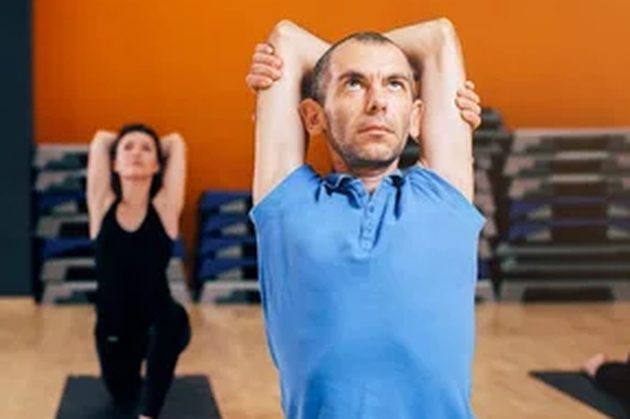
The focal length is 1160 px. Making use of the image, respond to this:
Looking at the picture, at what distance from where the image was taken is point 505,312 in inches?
271

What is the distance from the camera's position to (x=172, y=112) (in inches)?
297

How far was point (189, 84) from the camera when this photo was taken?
7.54 meters

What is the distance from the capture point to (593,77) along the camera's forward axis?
312 inches

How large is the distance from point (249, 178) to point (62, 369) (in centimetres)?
297

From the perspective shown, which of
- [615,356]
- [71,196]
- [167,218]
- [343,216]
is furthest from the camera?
[71,196]

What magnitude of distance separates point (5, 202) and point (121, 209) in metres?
3.30

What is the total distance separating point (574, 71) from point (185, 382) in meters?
4.29

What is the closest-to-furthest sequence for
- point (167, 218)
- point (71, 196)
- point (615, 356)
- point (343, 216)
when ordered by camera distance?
point (343, 216) < point (167, 218) < point (615, 356) < point (71, 196)

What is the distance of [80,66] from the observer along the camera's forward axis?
7.43 metres

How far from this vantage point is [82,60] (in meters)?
7.43

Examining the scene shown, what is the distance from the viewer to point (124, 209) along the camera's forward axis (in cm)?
394

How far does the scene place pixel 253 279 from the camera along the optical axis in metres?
7.35

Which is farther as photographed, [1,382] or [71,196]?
[71,196]

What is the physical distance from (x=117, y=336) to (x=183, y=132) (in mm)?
3703

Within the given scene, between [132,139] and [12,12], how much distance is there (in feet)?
11.7

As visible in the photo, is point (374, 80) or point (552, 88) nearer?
point (374, 80)

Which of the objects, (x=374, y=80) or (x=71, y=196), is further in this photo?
(x=71, y=196)

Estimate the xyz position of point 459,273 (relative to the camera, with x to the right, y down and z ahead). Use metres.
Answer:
(0.21, 0.09, 1.71)

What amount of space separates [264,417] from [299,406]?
2.44 metres

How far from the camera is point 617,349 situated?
5.65m

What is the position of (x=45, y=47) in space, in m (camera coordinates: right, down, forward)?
(-1.74, -1.05, 7.39)

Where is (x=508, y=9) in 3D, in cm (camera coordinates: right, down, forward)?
(125, -130, 782)
